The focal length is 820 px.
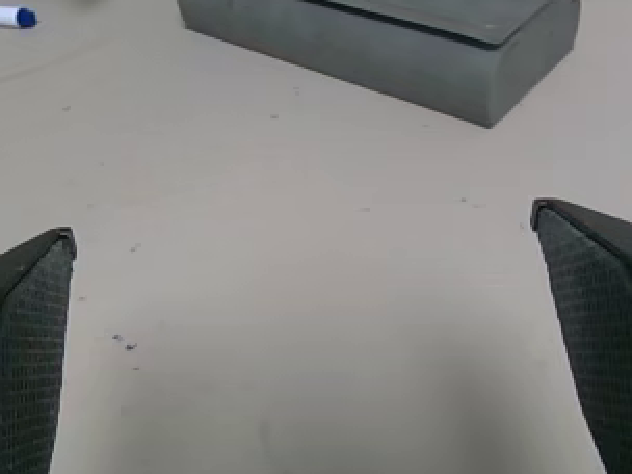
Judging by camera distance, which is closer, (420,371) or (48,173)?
(420,371)

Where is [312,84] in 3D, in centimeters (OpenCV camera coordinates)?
(-0.1, -5.4, 28.7)

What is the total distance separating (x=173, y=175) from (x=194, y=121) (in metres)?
0.028

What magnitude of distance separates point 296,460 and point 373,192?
0.290 feet

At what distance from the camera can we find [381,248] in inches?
8.99

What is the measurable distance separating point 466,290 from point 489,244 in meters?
0.017

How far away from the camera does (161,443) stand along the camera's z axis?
19.4 centimetres

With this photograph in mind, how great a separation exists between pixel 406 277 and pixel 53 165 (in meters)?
0.133

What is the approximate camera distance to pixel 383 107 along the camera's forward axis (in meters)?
0.272

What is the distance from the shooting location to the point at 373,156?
0.255 meters

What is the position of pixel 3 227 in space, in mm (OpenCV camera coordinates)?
(-101, -3, 257)

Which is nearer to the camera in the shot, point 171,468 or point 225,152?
point 171,468

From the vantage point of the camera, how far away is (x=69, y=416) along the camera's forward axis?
0.205 m

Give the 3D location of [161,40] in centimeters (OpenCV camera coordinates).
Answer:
(-6.3, -8.0, 32.6)

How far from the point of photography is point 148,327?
0.220 meters

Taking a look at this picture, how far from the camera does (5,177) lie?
0.276 metres

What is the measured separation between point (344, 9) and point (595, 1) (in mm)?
98

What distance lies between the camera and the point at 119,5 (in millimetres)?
356

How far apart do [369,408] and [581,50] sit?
15.3cm

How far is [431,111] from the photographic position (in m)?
0.265
